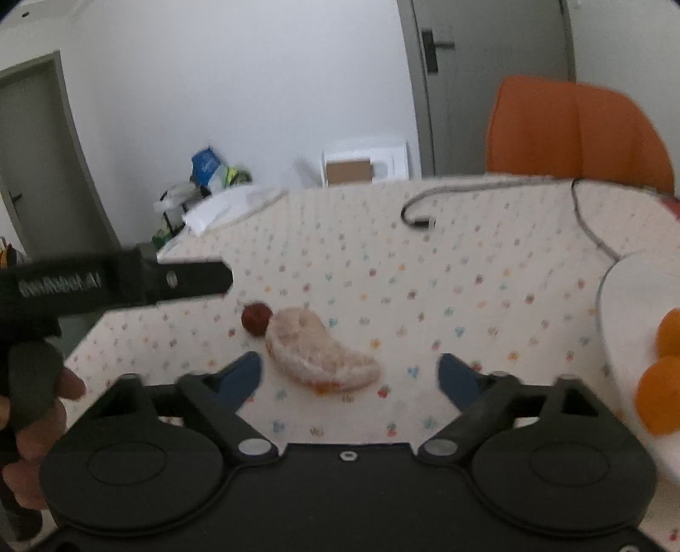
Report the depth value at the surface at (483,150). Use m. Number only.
1.41
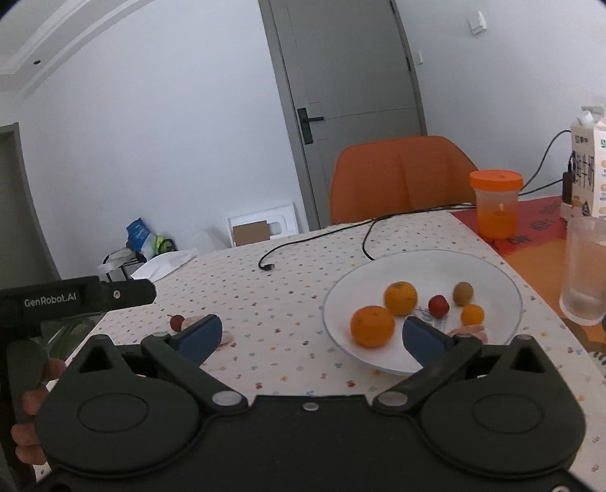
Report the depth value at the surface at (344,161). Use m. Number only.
0.77
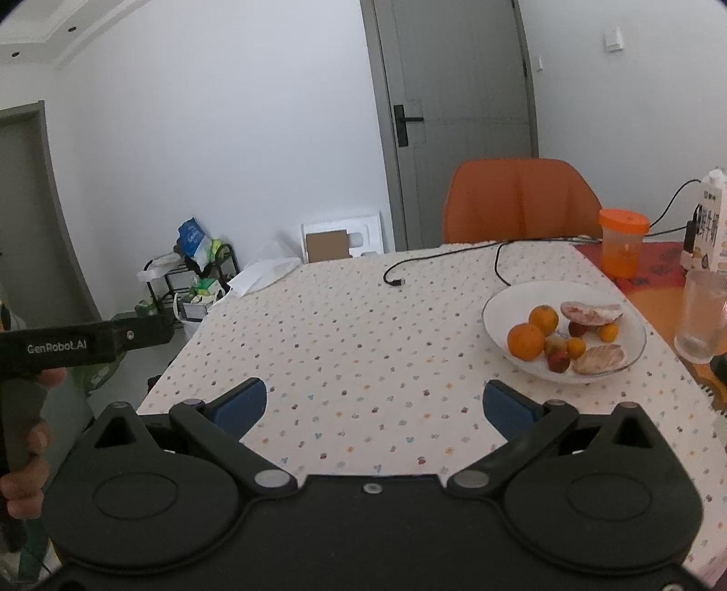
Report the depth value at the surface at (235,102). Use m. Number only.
1.56
